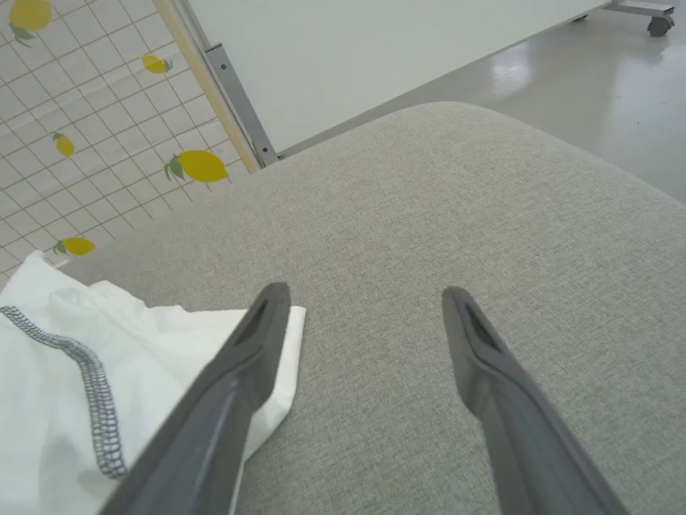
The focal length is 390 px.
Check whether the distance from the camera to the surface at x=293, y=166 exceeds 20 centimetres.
Yes
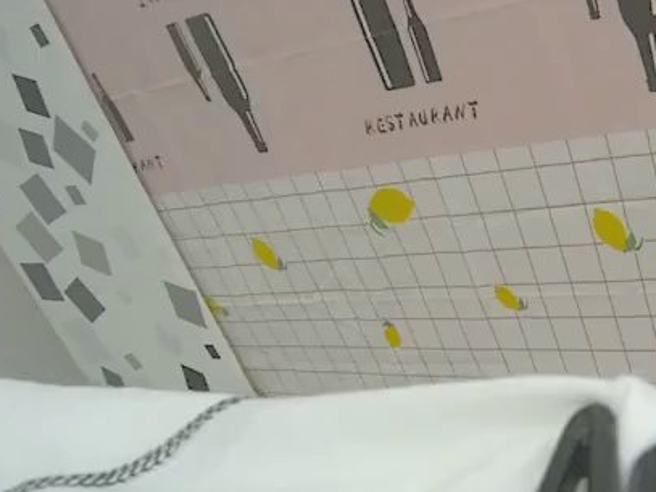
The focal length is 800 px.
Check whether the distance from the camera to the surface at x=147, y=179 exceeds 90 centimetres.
Yes
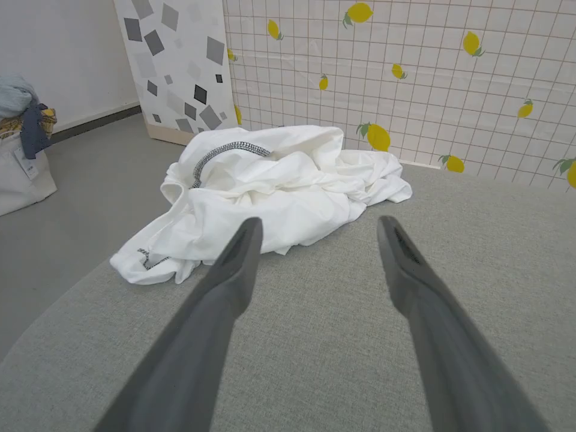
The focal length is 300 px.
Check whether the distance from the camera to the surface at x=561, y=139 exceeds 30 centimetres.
Yes
